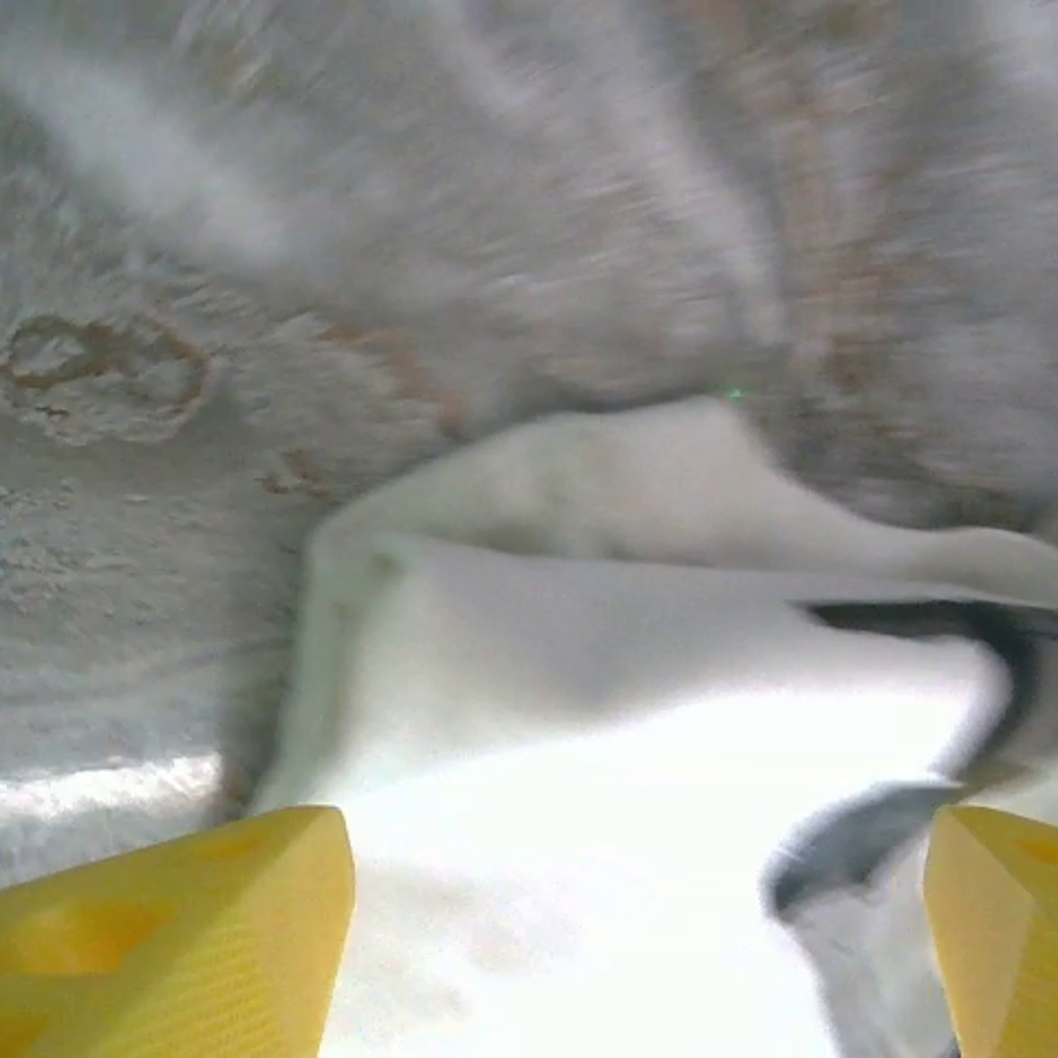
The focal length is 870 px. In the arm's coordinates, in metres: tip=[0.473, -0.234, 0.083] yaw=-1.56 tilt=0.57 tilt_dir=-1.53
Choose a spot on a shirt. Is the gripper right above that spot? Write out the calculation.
Shirt: at (635, 728)
Going straight down, the gripper lands at: (480, 671)
Gap right in the image ≈ 0.021 m
Gap up in the image ≈ -0.013 m
Image right, in the arm's axes = (cos(yaw), sin(yaw)) = (cos(-1.56), sin(-1.56)) = (0.011, -1.000)
Image up, in the arm's axes = (-sin(yaw), cos(yaw)) = (1.000, 0.011)
Move = gap right × image right + gap up × image up = 0.021 × (0.011, -1.000) + (-0.013) × (1.000, 0.011) = (-0.013, -0.021) m
Goal = tip + move = (0.473, -0.234) + (-0.013, -0.021) = (0.460, -0.255) m
Length of the move = √((-0.013)² + (-0.021)²) = 0.025 m
Lined up (within 0.02 m)? 0.025 ≥ 0.02, so no
